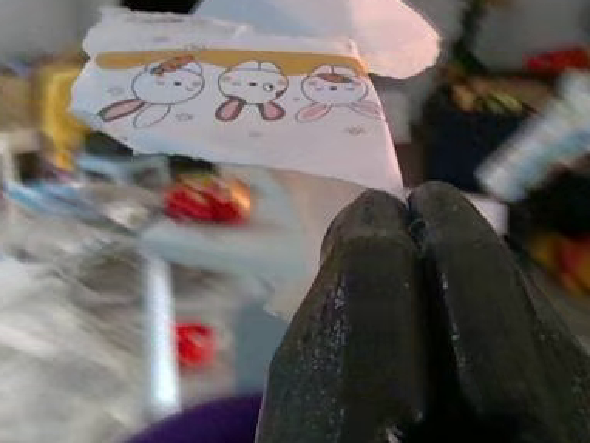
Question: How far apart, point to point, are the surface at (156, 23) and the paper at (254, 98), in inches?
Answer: My estimate is 1.5in.

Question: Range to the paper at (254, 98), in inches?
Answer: 5.1in.

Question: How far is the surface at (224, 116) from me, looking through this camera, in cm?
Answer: I'd estimate 12.8cm.

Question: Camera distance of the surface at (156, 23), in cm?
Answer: It's 15.1cm away.

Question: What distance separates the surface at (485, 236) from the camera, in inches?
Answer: Its depth is about 2.9in.

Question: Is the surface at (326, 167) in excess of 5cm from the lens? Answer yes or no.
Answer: Yes.

